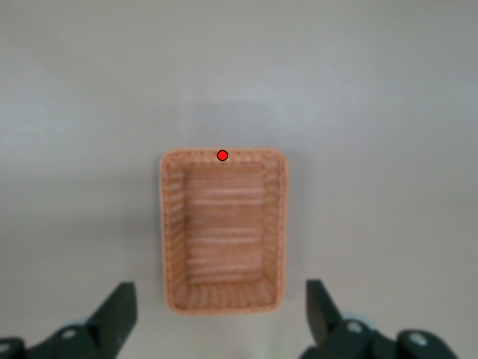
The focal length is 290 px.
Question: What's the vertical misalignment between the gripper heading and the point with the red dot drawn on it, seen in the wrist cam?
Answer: Looks like 63 mm up.

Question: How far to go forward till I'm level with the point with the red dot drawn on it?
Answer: About 391 mm.

